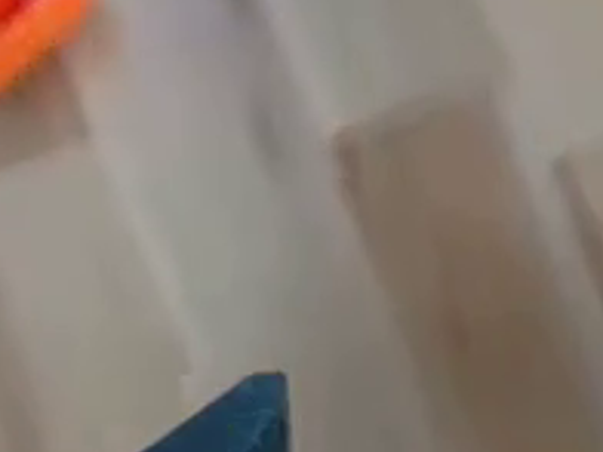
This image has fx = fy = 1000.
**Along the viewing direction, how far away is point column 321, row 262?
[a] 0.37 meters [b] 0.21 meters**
b

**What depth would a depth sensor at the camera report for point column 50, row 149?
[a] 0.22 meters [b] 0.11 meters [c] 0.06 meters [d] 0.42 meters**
a

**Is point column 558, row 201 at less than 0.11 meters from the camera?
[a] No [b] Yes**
a

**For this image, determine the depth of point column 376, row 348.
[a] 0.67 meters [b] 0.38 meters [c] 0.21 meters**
c

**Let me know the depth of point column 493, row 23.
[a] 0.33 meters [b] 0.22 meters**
b

